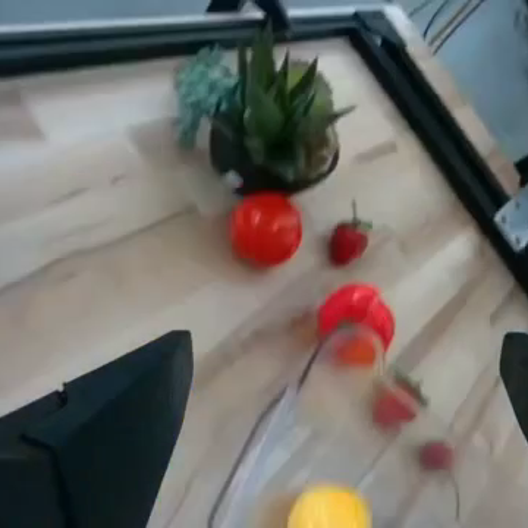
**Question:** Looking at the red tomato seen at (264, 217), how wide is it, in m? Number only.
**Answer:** 0.051

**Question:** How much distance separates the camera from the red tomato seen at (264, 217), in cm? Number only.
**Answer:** 33.5

